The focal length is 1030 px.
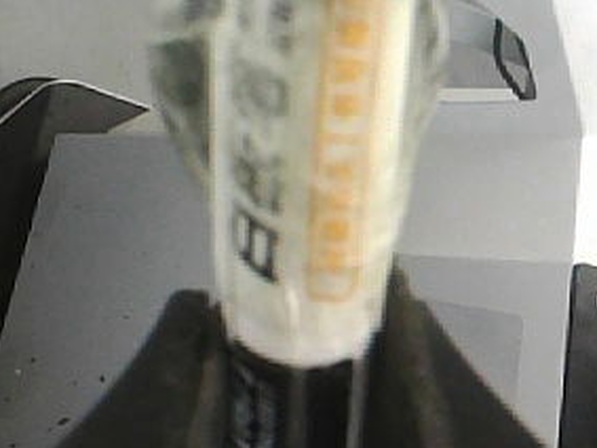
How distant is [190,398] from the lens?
98 mm

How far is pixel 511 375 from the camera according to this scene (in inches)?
13.47

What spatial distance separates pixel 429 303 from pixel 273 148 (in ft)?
1.073

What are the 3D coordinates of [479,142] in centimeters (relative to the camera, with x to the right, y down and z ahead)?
(9.1, -4.1, 51.7)

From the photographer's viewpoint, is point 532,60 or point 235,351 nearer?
point 235,351

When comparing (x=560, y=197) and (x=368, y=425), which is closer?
(x=368, y=425)

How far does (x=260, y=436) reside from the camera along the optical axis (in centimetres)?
11.2

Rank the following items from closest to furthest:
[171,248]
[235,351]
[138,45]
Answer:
[235,351], [171,248], [138,45]

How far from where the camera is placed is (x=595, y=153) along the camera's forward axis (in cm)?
47.3

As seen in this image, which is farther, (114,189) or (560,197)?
(114,189)

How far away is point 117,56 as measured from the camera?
1.095 meters

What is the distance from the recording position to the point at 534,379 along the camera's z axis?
0.328 meters

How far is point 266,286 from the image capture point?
101mm

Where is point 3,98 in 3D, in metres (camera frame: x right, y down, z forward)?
(-0.274, -0.117, 0.958)

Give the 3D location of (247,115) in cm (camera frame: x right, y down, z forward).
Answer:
(-0.5, -1.0, 9.1)

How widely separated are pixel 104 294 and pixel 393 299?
2.037 ft

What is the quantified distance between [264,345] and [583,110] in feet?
1.278

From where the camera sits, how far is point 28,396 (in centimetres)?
74.0

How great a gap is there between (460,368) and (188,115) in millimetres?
37

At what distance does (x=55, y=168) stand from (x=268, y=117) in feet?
2.503

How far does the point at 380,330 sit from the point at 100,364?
602 millimetres

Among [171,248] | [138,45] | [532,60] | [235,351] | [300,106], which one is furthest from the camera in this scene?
[138,45]

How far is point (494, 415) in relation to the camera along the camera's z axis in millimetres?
96
